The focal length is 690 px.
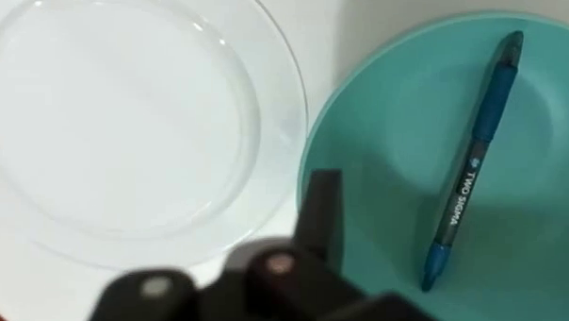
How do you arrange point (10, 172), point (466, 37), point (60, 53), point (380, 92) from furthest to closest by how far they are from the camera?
point (10, 172), point (60, 53), point (380, 92), point (466, 37)

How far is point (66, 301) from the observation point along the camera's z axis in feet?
1.39

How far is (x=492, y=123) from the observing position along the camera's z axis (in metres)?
0.32

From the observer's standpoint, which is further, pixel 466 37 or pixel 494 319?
pixel 494 319

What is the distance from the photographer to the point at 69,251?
405 mm

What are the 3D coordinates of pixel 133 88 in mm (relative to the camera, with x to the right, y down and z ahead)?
(-74, -36, 359)

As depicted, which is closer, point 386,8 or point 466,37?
point 466,37

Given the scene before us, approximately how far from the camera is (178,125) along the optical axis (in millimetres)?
365

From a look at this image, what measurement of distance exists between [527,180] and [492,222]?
0.03 meters

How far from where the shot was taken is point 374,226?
1.145 ft

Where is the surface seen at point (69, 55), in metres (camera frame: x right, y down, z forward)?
(-0.103, -0.052, 0.355)

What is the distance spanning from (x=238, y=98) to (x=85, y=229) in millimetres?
115

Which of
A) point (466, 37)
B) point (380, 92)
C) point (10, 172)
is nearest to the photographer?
point (466, 37)

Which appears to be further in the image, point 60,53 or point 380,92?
point 60,53

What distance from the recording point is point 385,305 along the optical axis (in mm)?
97

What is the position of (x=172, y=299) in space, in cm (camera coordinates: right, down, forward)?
(-1.6, 2.1, 10.9)

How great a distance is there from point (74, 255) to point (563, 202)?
0.27 meters

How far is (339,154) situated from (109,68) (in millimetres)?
122

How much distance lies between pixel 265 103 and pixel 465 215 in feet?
0.40

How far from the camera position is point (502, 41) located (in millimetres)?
311

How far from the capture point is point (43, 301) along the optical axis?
0.42 m

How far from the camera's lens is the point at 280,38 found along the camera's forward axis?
34.2cm

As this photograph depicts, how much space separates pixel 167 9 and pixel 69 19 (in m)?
0.05
